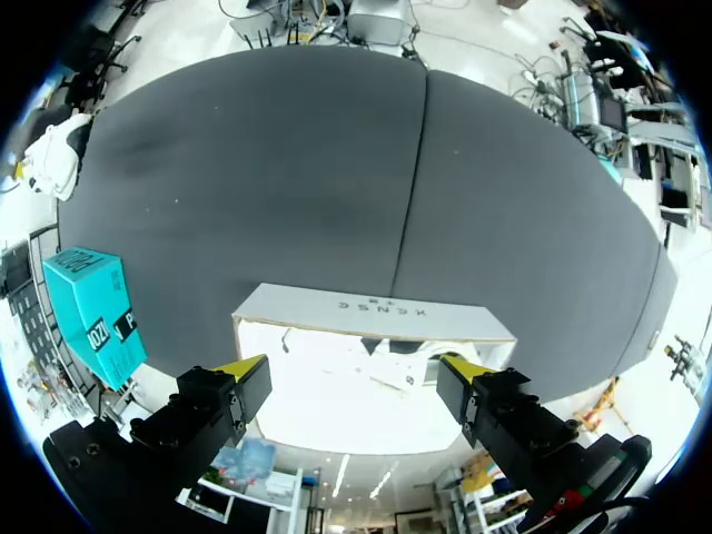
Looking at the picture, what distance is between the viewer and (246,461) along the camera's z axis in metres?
1.397

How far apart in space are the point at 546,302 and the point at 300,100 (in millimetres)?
560

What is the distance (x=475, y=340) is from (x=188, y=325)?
0.500 meters

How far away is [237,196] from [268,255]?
0.334 feet

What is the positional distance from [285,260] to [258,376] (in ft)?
0.839

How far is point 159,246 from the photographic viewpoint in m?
0.321

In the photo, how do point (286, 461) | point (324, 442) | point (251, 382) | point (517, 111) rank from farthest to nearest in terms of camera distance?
point (286, 461), point (324, 442), point (517, 111), point (251, 382)

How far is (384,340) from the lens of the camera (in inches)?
11.70

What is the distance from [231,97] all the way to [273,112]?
8.7 centimetres

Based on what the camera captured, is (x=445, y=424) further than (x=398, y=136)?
Yes

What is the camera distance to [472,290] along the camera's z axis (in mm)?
348

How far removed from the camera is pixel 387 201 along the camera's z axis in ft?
1.005

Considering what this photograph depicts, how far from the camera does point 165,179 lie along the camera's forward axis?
11.18 inches

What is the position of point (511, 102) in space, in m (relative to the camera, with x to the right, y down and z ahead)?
(0.255, -0.281, 0.246)

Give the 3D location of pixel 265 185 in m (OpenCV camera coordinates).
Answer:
(-0.129, -0.123, 0.297)

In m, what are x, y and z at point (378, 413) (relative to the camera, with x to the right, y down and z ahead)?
(0.033, 0.211, 0.308)

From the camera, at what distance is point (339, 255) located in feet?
1.082

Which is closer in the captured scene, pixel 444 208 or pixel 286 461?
pixel 444 208

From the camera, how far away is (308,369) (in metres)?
0.278

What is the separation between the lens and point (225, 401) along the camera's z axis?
2.40 inches

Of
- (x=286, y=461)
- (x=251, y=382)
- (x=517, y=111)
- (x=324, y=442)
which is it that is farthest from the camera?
(x=286, y=461)

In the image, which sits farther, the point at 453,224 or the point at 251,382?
the point at 453,224

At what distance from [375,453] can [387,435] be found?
0.228ft
